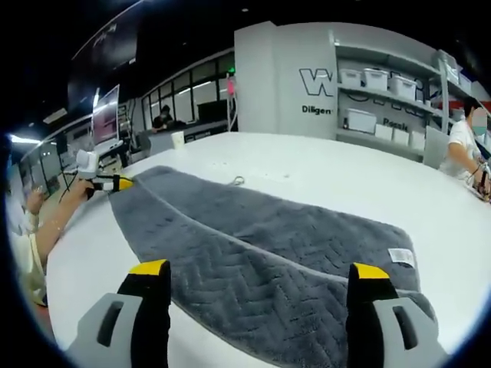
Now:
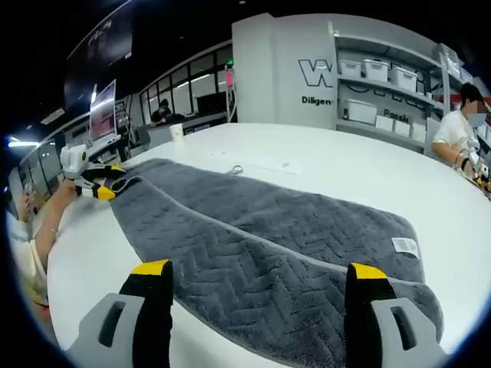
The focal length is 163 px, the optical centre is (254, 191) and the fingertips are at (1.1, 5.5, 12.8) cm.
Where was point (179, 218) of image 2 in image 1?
[182, 228]
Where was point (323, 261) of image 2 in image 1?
[321, 272]
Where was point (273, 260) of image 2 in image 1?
[274, 270]
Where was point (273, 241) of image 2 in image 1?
[274, 253]
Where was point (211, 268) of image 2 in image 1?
[214, 278]
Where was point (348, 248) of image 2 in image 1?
[346, 259]
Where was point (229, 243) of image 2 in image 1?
[232, 254]
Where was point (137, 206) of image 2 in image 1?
[140, 214]
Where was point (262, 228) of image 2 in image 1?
[264, 240]
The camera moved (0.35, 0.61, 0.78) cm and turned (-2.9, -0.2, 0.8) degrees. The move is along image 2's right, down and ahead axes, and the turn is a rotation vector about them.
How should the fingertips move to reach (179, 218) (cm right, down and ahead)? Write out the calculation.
Same point in image 1: (182, 228)
Lens distortion: small
Corrected for the turn = (182, 228) rotated by (2.9, 0.2, -0.8) degrees = (184, 220)
Disparity in x = 184 - 179 = 5 px, too small to triangulate
Depth ≈ 22.1 cm
Right of the camera ≈ -11.1 cm
Down from the camera ≈ 4.0 cm
From the fingertips = (right, down, depth) - fingertips = (-11.1, 4.0, 22.1) - (1.1, 5.5, 12.8) = (-12.2, -1.5, 9.3) cm
Is that point where the fingertips would close? no
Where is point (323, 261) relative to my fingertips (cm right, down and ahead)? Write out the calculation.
Same point in image 1: (321, 272)
Lens distortion: too large to triangulate
Depth ≈ 14.5 cm
Right of the camera ≈ 7.1 cm
Down from the camera ≈ 7.2 cm
From the fingertips = (right, down, depth) - fingertips = (7.1, 7.2, 14.5) - (1.1, 5.5, 12.8) = (6.0, 1.7, 1.7) cm
Is that point where the fingertips would close? no
